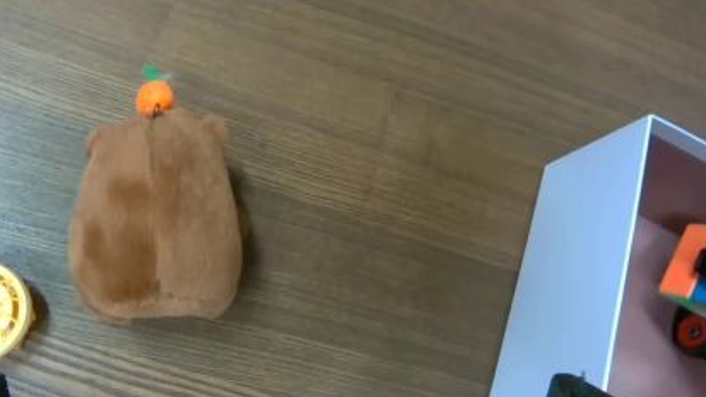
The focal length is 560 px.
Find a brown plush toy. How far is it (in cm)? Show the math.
Pixel: (154, 228)
Edge pixels: (77, 205), (231, 196)
Size in the image = √((231 − 77)² + (205 − 196)²) = 154 px
Physical size ≈ 7.2 cm
Depth = focal length × physical size / size in the image = 560 × 7.2 / 154 = 26.2 cm
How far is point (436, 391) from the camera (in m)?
0.337
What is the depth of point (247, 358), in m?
0.318
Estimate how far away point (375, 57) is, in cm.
39.3
